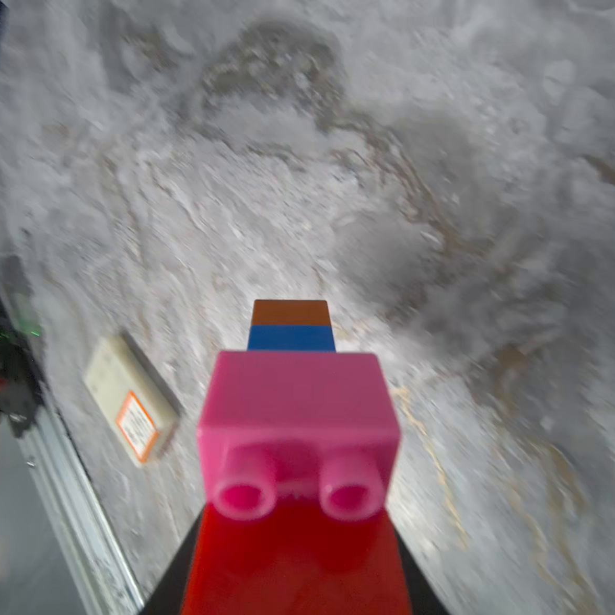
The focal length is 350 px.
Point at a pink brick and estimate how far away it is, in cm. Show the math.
Position in the image: (298, 434)
Edges: (197, 434), (399, 436)
Size in the image = sqrt((399 - 197)^2 + (436 - 434)^2) = 202 px
Physical size: about 3.2 cm
Depth = focal length * physical size / size in the image = 350 * 3.2 / 202 = 5.5 cm
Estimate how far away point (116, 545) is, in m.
0.310
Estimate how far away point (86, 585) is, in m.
0.343
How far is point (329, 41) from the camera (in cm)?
19.9
